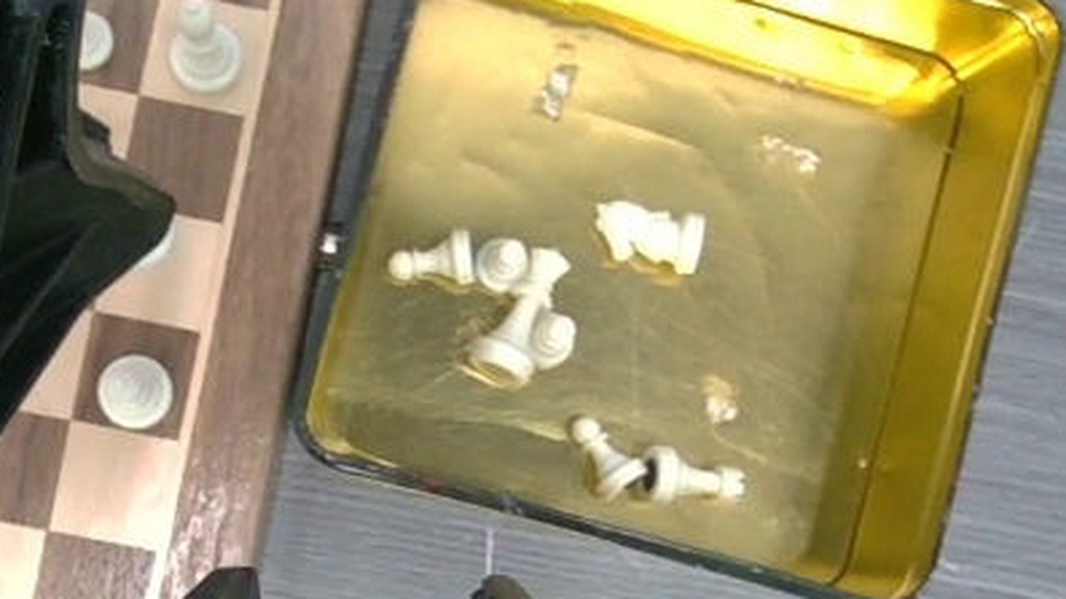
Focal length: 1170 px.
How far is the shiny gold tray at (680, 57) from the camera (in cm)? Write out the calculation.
Real size ≈ 17.7 cm
Edges: (377, 140), (991, 307)
Size in the image = √((991 - 377)² + (307 - 140)²) = 636 px
Depth = focal length × real size / size in the image = 1170 × 17.7 / 636 = 32.6 cm
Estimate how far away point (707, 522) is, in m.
0.345
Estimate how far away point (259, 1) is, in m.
0.324
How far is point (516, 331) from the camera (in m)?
0.334
